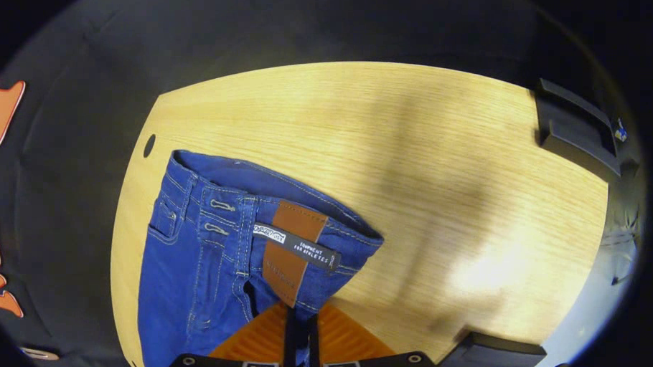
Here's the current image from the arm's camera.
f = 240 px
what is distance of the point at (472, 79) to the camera I'd estimate 5.3 inches.
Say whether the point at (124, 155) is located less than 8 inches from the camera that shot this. No
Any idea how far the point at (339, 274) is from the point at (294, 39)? About 25.4 inches apart.
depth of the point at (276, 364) Somewhere near 2.3 inches.
